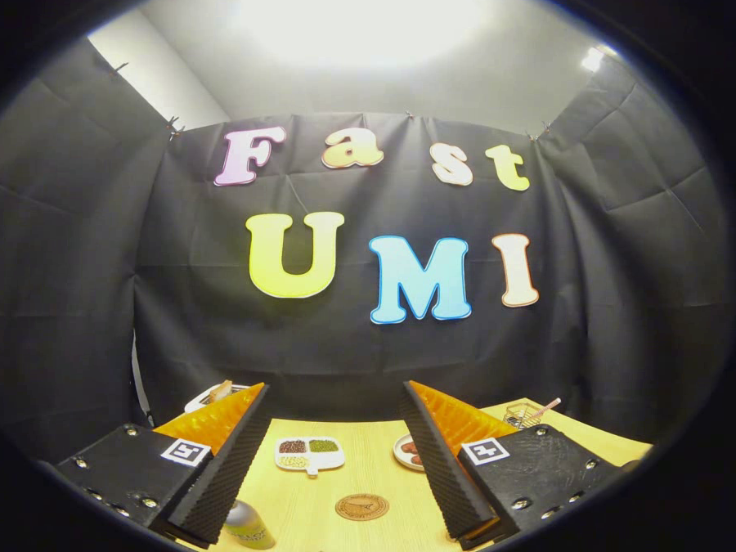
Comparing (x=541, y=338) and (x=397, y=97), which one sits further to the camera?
(x=397, y=97)

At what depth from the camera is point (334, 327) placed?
773 mm

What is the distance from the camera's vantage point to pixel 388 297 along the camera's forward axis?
2.662ft

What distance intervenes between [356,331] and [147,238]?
0.87 m

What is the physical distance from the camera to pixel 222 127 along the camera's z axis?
2.945 ft

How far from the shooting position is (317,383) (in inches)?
28.81

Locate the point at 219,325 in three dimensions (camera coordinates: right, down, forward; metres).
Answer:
(-0.462, 0.180, 0.735)

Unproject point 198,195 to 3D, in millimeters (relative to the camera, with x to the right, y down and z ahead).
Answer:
(-624, -356, 815)

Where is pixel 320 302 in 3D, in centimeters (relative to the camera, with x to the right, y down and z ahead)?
(-14.1, 9.2, 78.4)

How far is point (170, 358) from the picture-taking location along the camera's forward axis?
0.69m

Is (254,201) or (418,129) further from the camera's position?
(418,129)

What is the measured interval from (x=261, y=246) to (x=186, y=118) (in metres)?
1.44

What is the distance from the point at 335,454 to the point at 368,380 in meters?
0.29

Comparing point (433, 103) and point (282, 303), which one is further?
point (433, 103)

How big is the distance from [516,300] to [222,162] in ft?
4.16

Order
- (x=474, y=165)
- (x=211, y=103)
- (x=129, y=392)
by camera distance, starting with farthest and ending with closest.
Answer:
(x=211, y=103) > (x=474, y=165) > (x=129, y=392)

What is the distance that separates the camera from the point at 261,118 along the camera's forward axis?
3.072ft

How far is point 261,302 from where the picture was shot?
764 mm

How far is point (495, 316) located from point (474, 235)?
0.34 meters

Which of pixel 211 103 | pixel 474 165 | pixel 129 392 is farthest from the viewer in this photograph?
pixel 211 103

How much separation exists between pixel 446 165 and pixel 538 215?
46.6 centimetres

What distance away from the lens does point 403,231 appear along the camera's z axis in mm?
872

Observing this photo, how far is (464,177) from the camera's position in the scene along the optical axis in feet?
3.18
